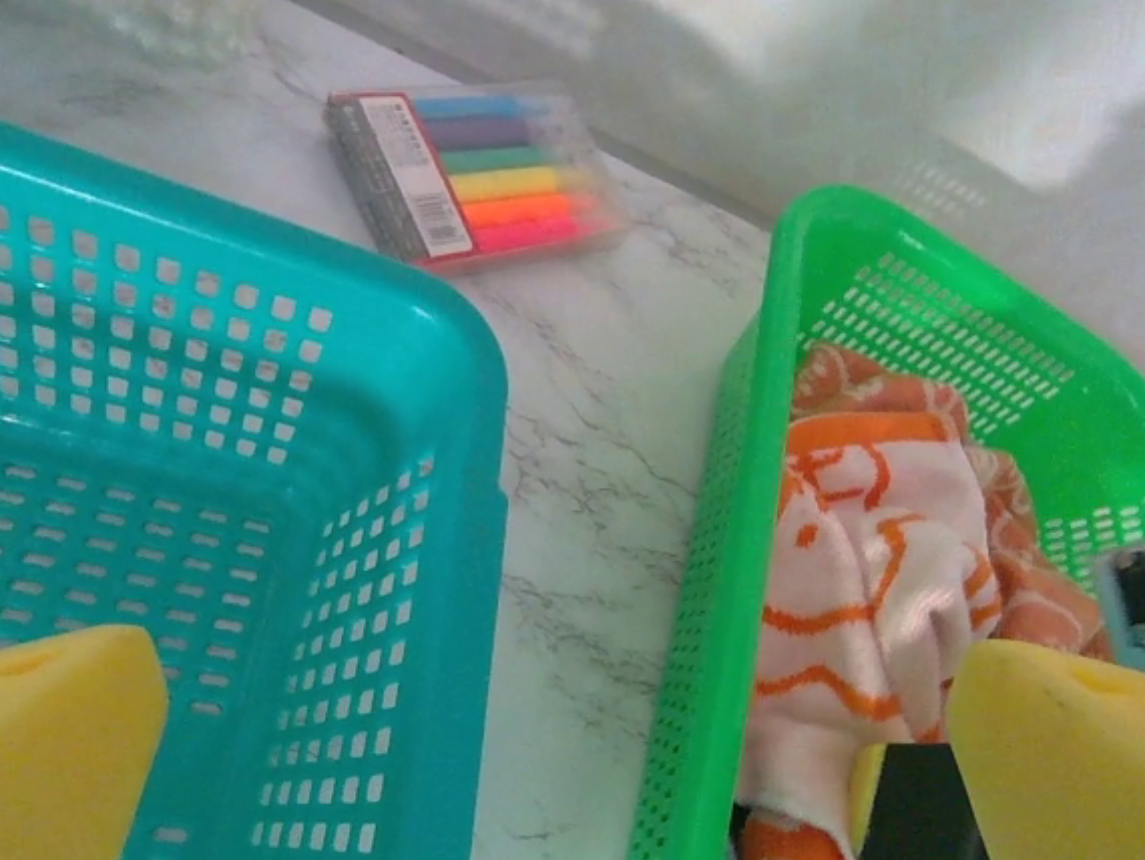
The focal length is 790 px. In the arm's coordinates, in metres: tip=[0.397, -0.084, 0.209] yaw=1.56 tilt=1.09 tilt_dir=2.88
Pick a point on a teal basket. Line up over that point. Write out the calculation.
Teal basket: at (410, 354)
Going straight down, the gripper lands at: (337, 775)
Error right in the image: about -0.001 m
Error up in the image: about 0.111 m
Image right, in the arm's axes = (cos(yaw), sin(yaw)) = (cos(1.56), sin(1.56)) = (0.011, 1.000)
Image up, in the arm's axes = (-sin(yaw), cos(yaw)) = (-1.000, 0.011)
Move = error right * image right + error up * image up = -0.001 * (0.011, 1.000) + 0.111 * (-1.000, 0.011) = (-0.111, 0.000) m
New position = tip + move = (0.397, -0.084) + (-0.111, 0.000) = (0.286, -0.084) m
Distance to move = sqrt((-0.111)^2 + 0.000^2) = 0.111 m
Lined up already (within 0.02 m)? 0.111 >= 0.02, so no
